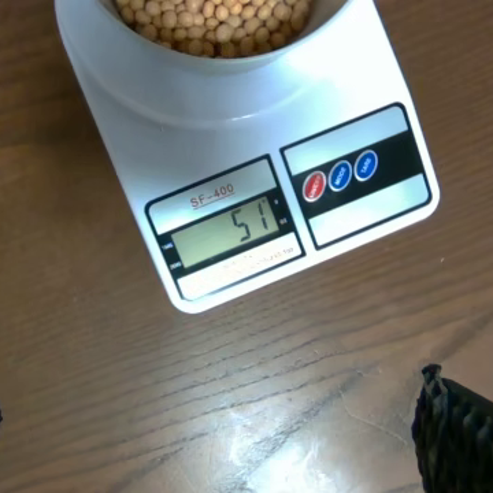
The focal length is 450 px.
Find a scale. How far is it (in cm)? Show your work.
Location: (269, 155)
Edges: (112, 163), (391, 49)
Size in the image = √((391 - 112)² + (163 - 49)²) = 301 px
Physical size ≈ 15.1 cm
Distance = focal length × physical size / size in the image = 450 × 15.1 / 301 = 22.6 cm
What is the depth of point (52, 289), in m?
0.24
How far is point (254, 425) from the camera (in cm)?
24.3
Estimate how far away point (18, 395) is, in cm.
23.8
